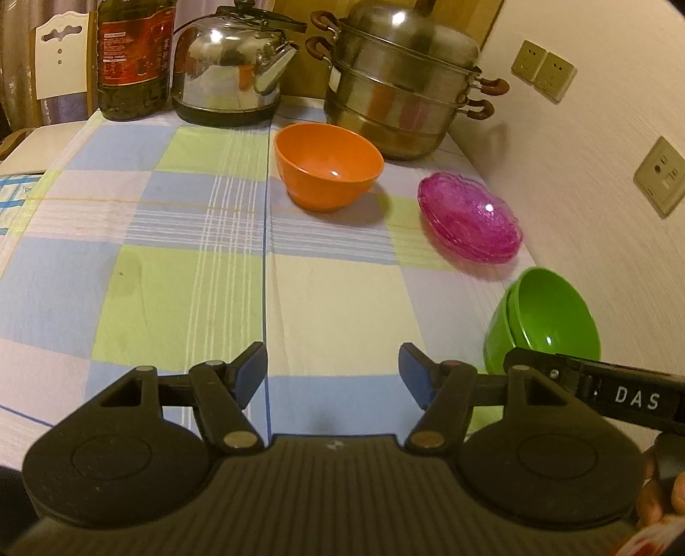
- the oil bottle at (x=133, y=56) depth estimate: 0.383 meters
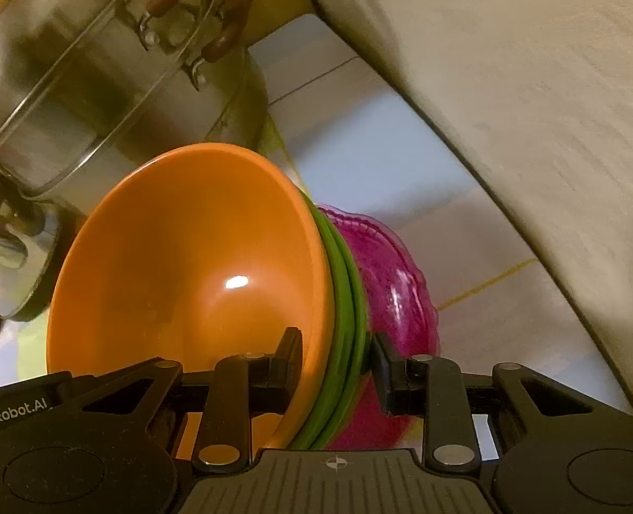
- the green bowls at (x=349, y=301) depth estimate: 0.127 meters
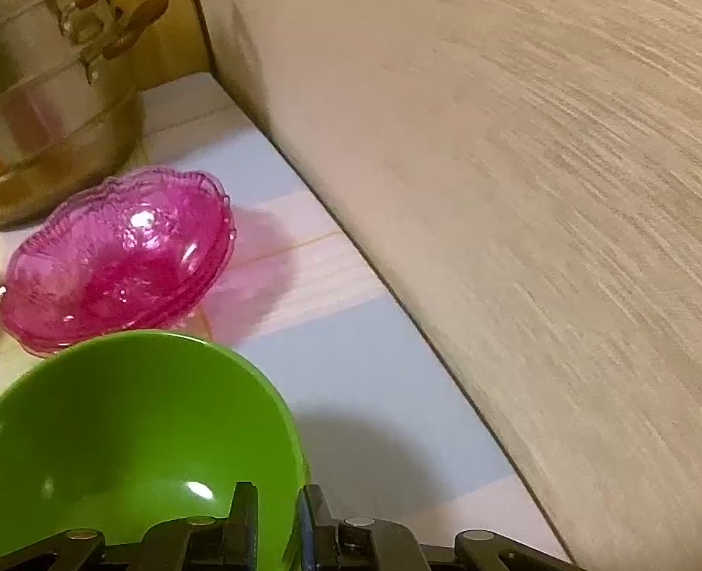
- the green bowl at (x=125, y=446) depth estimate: 0.200 meters
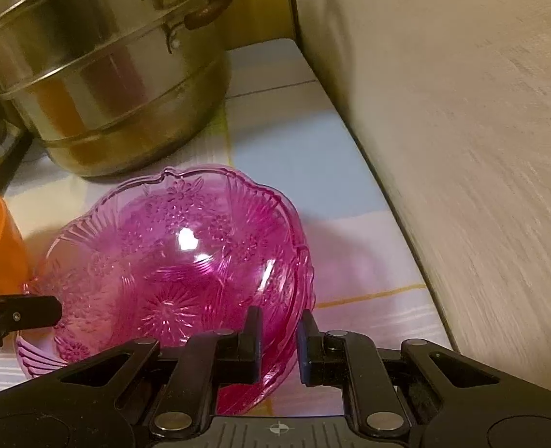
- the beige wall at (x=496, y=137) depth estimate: 0.138 meters
